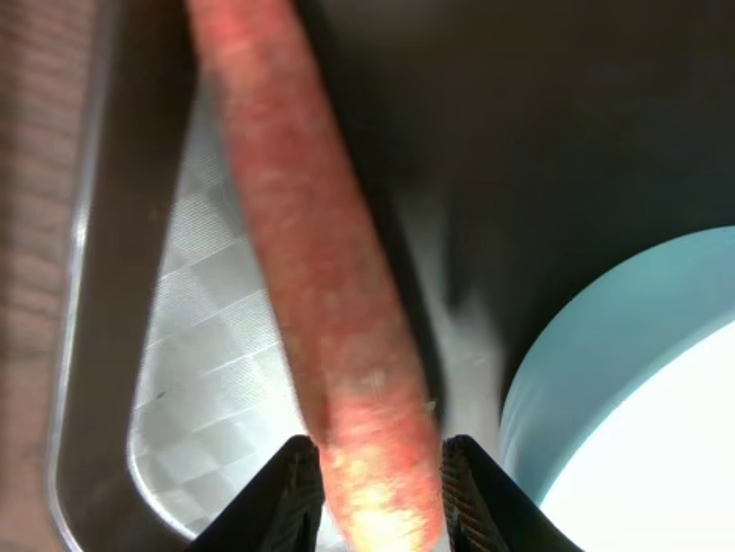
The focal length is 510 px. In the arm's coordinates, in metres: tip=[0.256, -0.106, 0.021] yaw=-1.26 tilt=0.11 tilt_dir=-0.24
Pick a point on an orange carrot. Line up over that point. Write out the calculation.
Orange carrot: pixel (326, 267)
Going straight down, the gripper lands at: (370, 462)
Offset right in the picture ~ -0.008 m
Offset up in the picture ~ 0.037 m
Picture right, in the arm's axes = (cos(yaw), sin(yaw)) = (cos(-1.26), sin(-1.26)) = (0.306, -0.952)
Picture up, in the arm's axes = (-sin(yaw), cos(yaw)) = (0.952, 0.306)
Move = offset right * picture right + offset up * picture up = -0.008 * (0.306, -0.952) + 0.037 * (0.952, 0.306) = (0.033, 0.019) m
Goal = tip + move = (0.256, -0.106) + (0.033, 0.019) = (0.289, -0.087) m
Distance to move = sqrt(0.033**2 + 0.019**2) = 0.038 m
Already lined up (within 0.02 m)? 0.038 >= 0.02, so no
